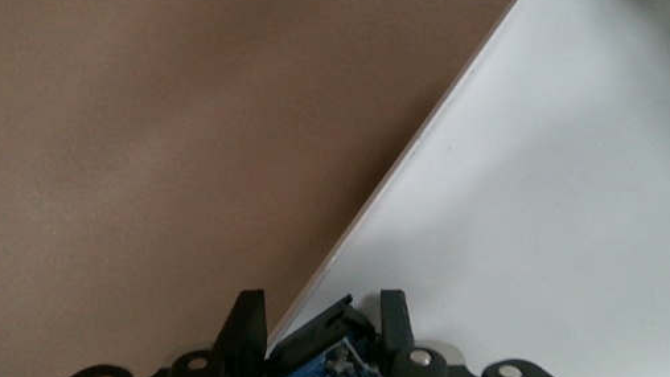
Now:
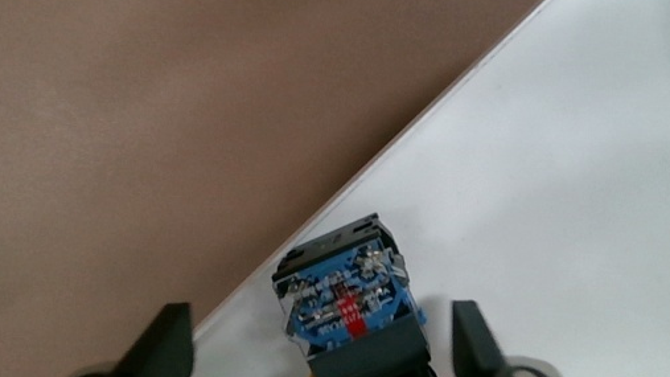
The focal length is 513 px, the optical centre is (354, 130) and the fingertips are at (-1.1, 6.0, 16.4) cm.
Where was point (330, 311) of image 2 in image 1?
out of view
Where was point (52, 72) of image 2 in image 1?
[30, 173]
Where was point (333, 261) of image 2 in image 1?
[305, 369]
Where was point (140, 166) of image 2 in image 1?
[134, 249]
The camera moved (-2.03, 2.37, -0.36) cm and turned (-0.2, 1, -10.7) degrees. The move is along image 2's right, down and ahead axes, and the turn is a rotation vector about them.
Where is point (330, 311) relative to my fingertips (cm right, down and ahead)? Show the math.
Same point in image 1: out of view, so can't triangulate
Depth ≈ 14.0 cm
Right of the camera = (x - centre x) * depth / focal length = (330 - 354) * 14.0 / 513 = -0.7 cm
Down from the camera = (y - centre y) * depth / focal length = (311 - 130) * 14.0 / 513 = 4.9 cm
Offset = (right, down, depth) - fingertips = (-0.7, 4.9, 14.0) - (-1.1, 6.0, 16.4) = (0.4, -1.1, -2.4) cm
Between the fingers? maybe
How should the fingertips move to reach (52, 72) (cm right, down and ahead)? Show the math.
Same point in image 1: (30, 173)
Lens distortion: small
With the camera's turn undone = (30, 173) rotated by (0.2, -1, 10.7) degrees = (15, 109)
Parallax in x = 15 - 52 = -37 px
Pixels from centre = 15 - 354 = -339 px
Depth = (focal length * move right - pixels from centre * move ahead) / parallax = (513 * (-2.03) - (-339) * (-0.36)) / (-37) = (-1041.39 - 122.04) / (-37) = -1163.43 / (-37) = 31.4 cm
Right of the camera ≈ -18.7 cm
Down from the camera ≈ -3.6 cm
Offset = (right, down, depth) - fingertips = (-18.7, -3.6, 31.4) - (-1.1, 6.0, 16.4) = (-17.6, -9.6, 15.0) cm
Between the fingers? no
